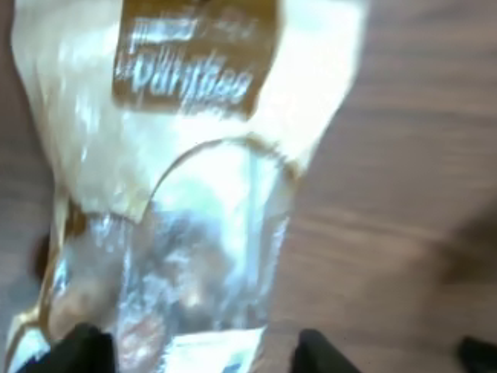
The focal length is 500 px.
Query: In the wrist cam, what up/down offset separates the end effector's pointing axis from the white label at (208, 358)? Round it. Don't use digits.
Result: Twelve centimetres down
Query: which way in the cam pic up or down so the jaws face the packet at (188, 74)
Result: Up
Query: Give the along-axis distance from the fingertip plane to the white label at (208, 358). Round it. Don't use digits.
Result: Eleven centimetres
Query: What forward distance along the tool axis separates the fingertips from the packet? Round it. Don't use digits.
Result: Fourteen centimetres
